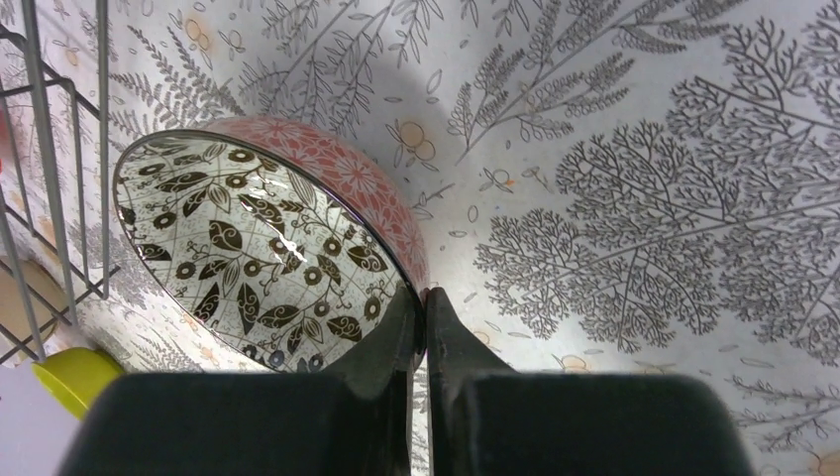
Gripper needs clearance from the pink patterned bowl at <266, 218>. Right or left? right
are the fingers sitting to the right of the rack at <42, 76>? Return a boolean. true
Considering only the image's vertical axis, to reach the pink patterned bowl at <266, 218>, which way does the rack at <42, 76> need to move? down
